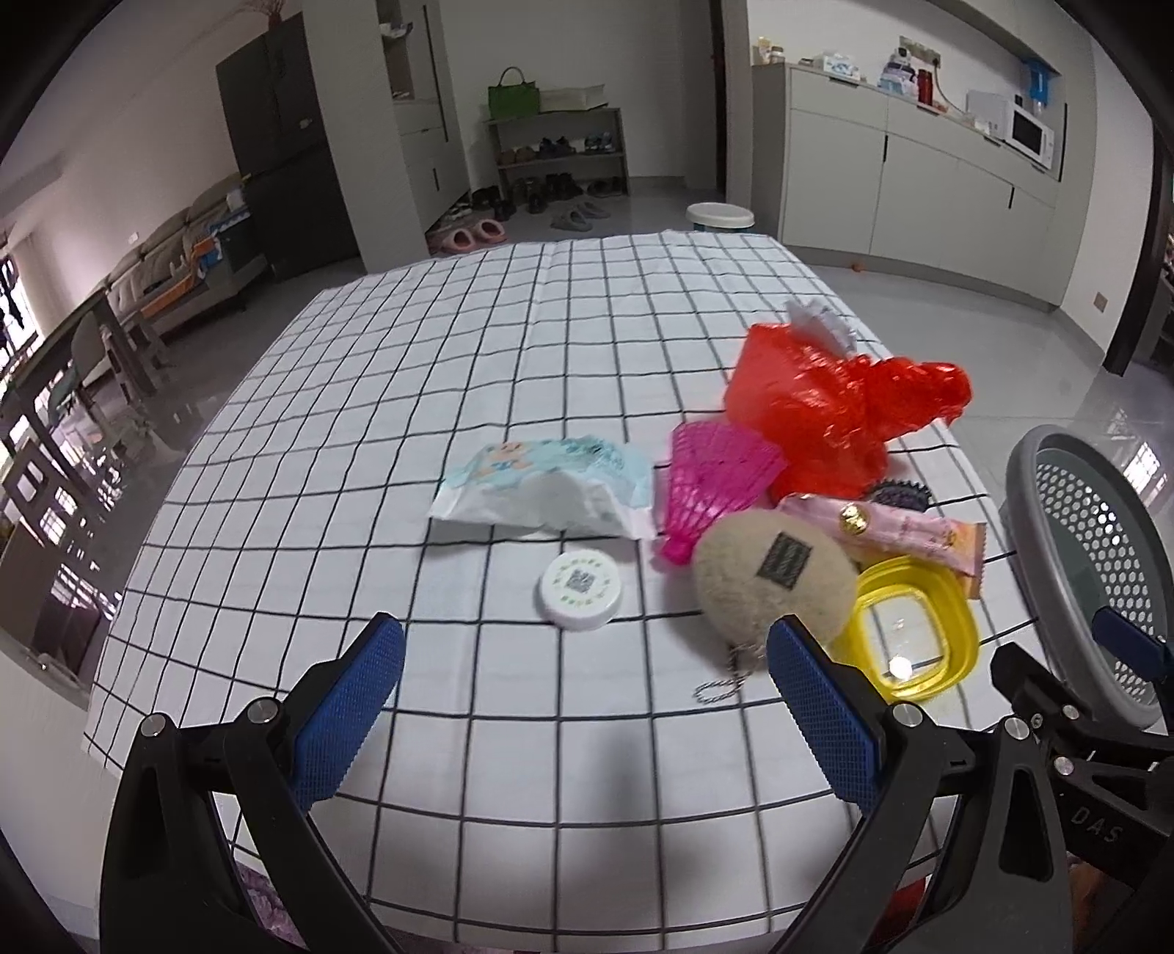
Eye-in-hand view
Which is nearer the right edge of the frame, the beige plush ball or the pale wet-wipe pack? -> The beige plush ball
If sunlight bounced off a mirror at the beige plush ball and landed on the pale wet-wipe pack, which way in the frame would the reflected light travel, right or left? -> Left
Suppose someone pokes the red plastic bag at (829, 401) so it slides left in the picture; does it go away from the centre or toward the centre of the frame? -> Toward the centre
